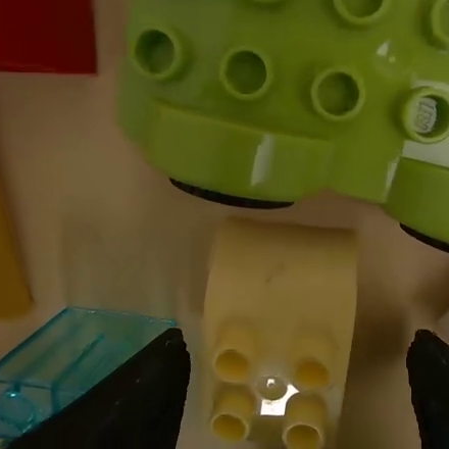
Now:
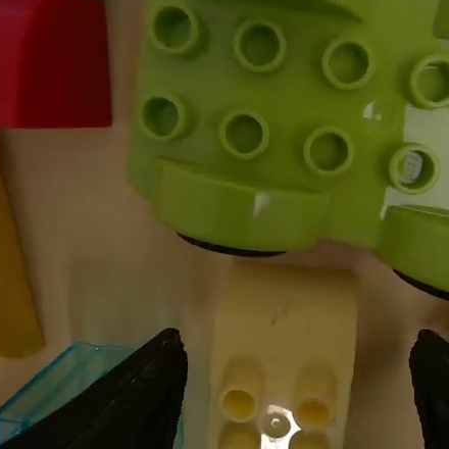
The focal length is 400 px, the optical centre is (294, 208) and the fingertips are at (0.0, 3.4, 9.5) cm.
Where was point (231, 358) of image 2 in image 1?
[224, 318]
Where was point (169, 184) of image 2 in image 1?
[165, 126]
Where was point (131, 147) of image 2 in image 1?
[122, 87]
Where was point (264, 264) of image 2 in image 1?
[261, 223]
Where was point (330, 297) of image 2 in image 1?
[330, 258]
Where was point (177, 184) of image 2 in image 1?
[173, 126]
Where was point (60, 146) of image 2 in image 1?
[43, 96]
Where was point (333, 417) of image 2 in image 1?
[332, 378]
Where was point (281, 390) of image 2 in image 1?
[276, 350]
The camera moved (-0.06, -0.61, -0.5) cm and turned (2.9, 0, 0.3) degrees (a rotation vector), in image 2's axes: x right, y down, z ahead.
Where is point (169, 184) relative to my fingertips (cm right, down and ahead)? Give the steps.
In image 1: (165, 126)
Lens distortion: small
Corrected for the turn = (165, 126) rotated by (-2.9, 0, -0.3) degrees = (166, 148)
Disparity in y = 148 − 184 = -36 px
Pixels from centre = 148 − 208 = -60 px
Depth = (focal length × move down − pixels from centre × move ahead) / disparity = (400 × (-0.61) − (-60) × (-0.5)) / (-36) = (-244 − 30) / (-36) = -274 / (-36) = 7.6 cm
Right of the camera = (x − centre x) × depth / focal length = (169 − 294) × 7.6 / 400 = -2.4 cm
Down from the camera = (y − centre y) × depth / focal length = (184 − 208) × 7.6 / 400 = -0.5 cm
Offset = (right, down, depth) − fingertips = (-2.4, -0.5, 7.6) − (0.0, 3.4, 9.5) = (-2.4, -3.9, -1.9) cm
Between the fingers? no
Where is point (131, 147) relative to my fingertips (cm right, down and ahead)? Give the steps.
In image 1: (122, 87)
Lens distortion: small
Corrected for the turn = (122, 87) rotated by (-2.9, 0, -0.3) degrees = (124, 110)
Disparity in y = 110 − 147 = -37 px
Pixels from centre = 110 − 208 = -98 px
Depth = (focal length × move down − pixels from centre × move ahead) / disparity = (400 × (-0.61) − (-98) × (-0.5)) / (-37) = (-244 − 49) / (-37) = -293 / (-37) = 7.9 cm
Right of the camera = (x − centre x) × depth / focal length = (131 − 294) × 7.9 / 400 = -3.2 cm
Down from the camera = (y − centre y) × depth / focal length = (147 − 208) × 7.9 / 400 = -1.2 cm
Offset = (right, down, depth) − fingertips = (-3.2, -1.2, 7.9) − (0.0, 3.4, 9.5) = (-3.2, -4.6, -1.6) cm
Between the fingers? no
